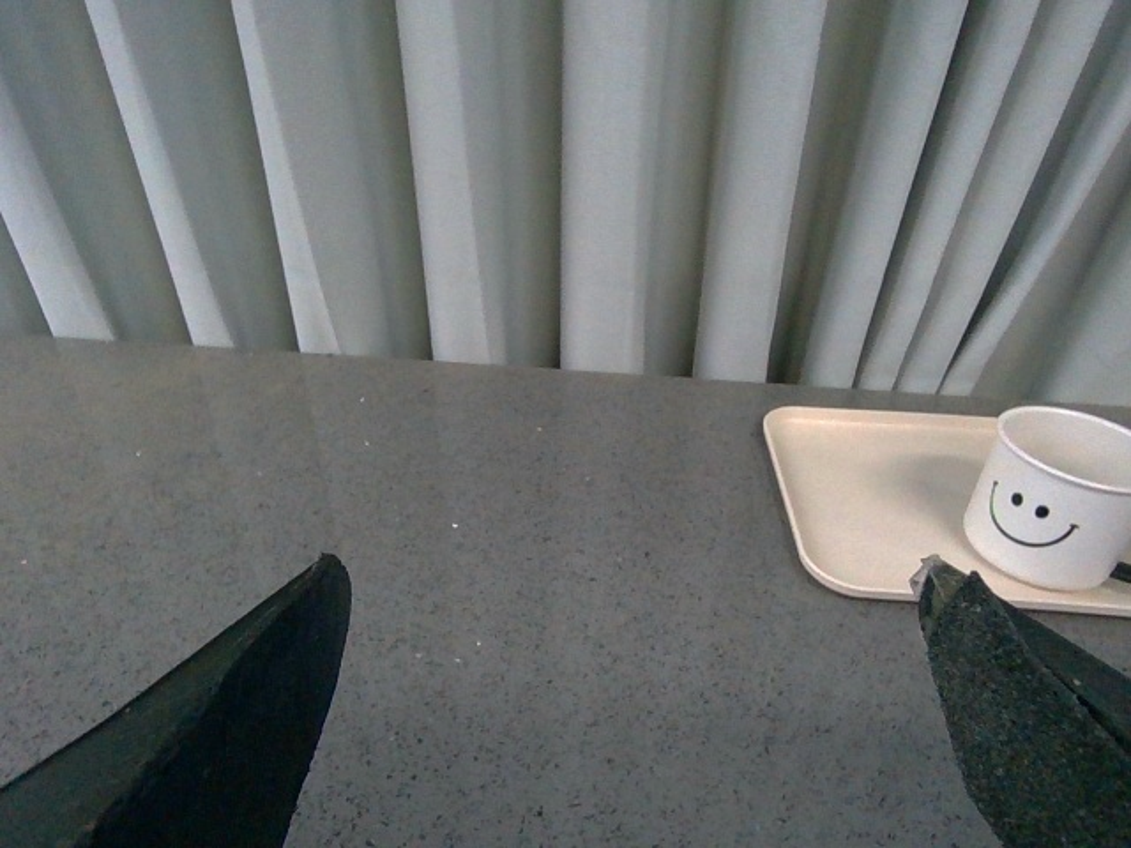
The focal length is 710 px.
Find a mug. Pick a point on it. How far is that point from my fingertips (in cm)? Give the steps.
Where the fingertips would meet: at (625, 583), depth ≈ 10.2 cm
Mug: at (1047, 520), depth ≈ 40.6 cm
Forward = object depth − fingertip depth = 40.6 − 10.2 = 30.4 cm
Right of the fingertips ≈ 27.2 cm
Down from the fingertips ≈ 2.9 cm
Straight-line distance = √(forward² + right² + down²) = √(30.4² + 27.2² + 2.9²) = 40.9 cm
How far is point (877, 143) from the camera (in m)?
0.54
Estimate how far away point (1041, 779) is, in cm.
7.6
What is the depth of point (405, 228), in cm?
65.9
